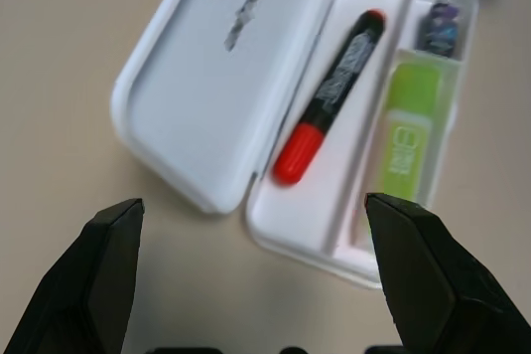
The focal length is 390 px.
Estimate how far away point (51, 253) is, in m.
0.20
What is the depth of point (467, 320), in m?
0.08
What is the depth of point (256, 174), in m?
0.20
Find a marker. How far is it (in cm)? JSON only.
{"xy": [312, 128], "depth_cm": 20.6}
